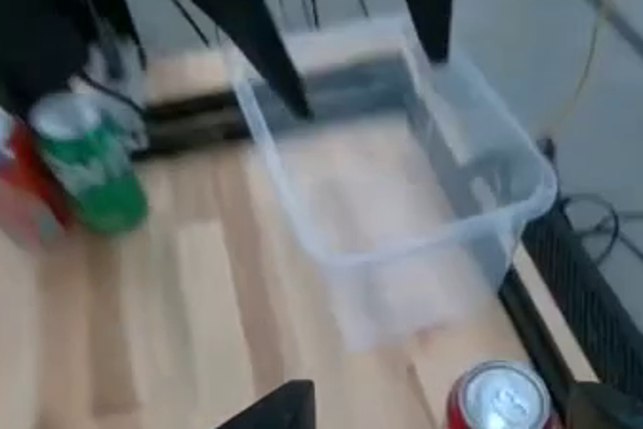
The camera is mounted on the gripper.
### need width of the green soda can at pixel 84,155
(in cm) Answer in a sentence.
My estimate is 6.2 cm.

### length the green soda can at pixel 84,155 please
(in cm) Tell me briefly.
Maybe 12.9 cm.

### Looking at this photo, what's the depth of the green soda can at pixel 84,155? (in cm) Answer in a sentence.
The depth is 51.4 cm.

